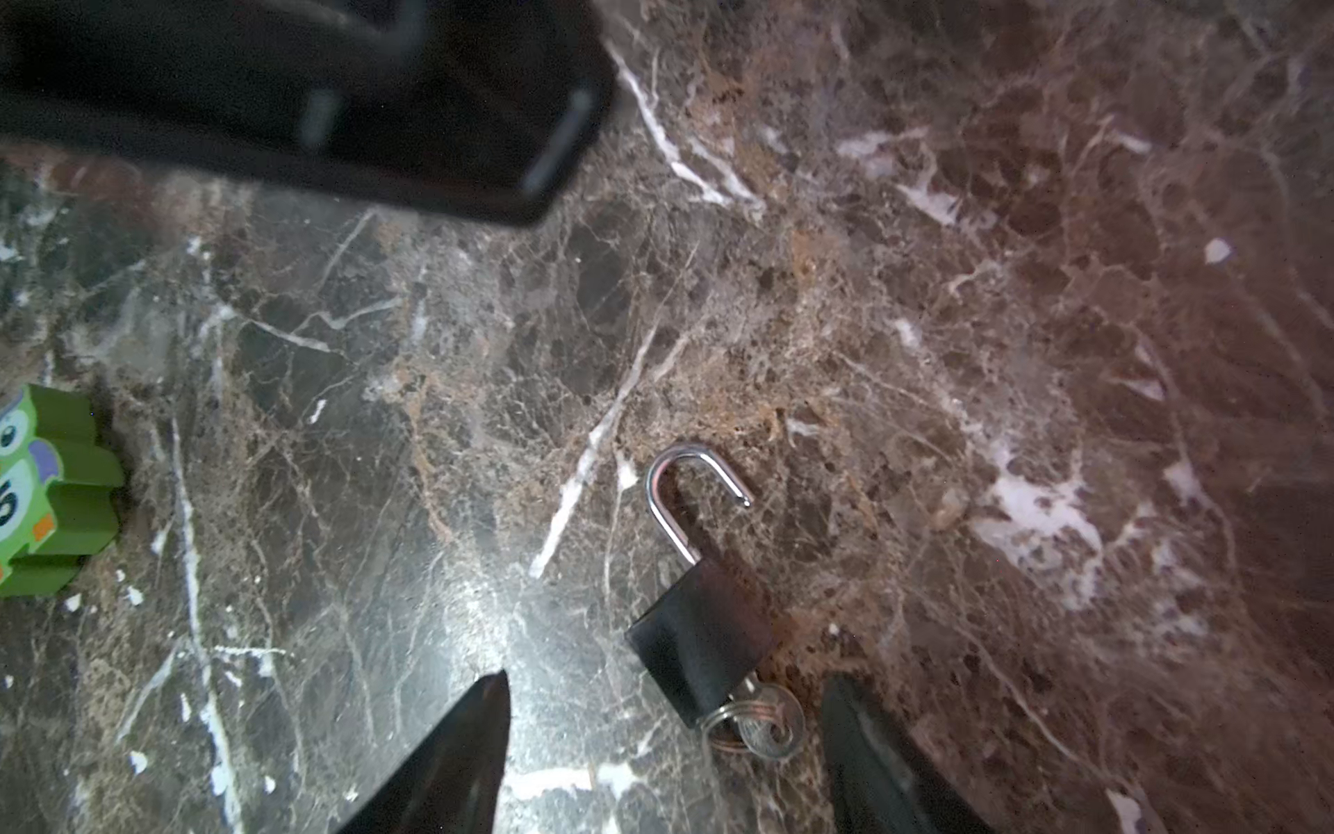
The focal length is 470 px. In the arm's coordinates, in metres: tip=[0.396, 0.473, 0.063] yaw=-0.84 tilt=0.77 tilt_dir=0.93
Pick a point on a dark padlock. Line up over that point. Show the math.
Dark padlock: pixel (701, 641)
Going straight down, the gripper lands at: (681, 666)
Error right in the image ≈ 0.005 m
Error up in the image ≈ 0.006 m
Image right, in the arm's axes = (cos(yaw), sin(yaw)) = (cos(-0.84), sin(-0.84)) = (0.667, -0.745)
Image up, in the arm's axes = (-sin(yaw), cos(yaw)) = (0.745, 0.667)
Move = error right × image right + error up × image up = 0.005 × (0.667, -0.745) + 0.006 × (0.745, 0.667) = (0.008, 0.000) m
Goal = tip + move = (0.396, 0.473) + (0.008, 0.000) = (0.404, 0.473) m
Distance to move = √(0.008² + 0.000²) = 0.008 m
Lined up before the move (within 0.02 m)? 0.008 < 0.02, so yes
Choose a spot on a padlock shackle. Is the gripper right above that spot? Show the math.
Padlock shackle: pixel (688, 450)
Going straight down, the gripper lands at: (681, 666)
Error right in the image ≈ 0.003 m
Error up in the image ≈ 0.057 m
Image right, in the arm's axes = (cos(yaw), sin(yaw)) = (cos(-0.84), sin(-0.84)) = (0.667, -0.745)
Image up, in the arm's axes = (-sin(yaw), cos(yaw)) = (0.745, 0.667)
Move = error right × image right + error up × image up = 0.003 × (0.667, -0.745) + 0.057 × (0.745, 0.667) = (0.044, 0.036) m
Goal = tip + move = (0.396, 0.473) + (0.044, 0.036) = (0.440, 0.509) m
Distance to move = √(0.044² + 0.036²) = 0.057 m
Lined up (within 0.02 m)? 0.057 ≥ 0.02, so no
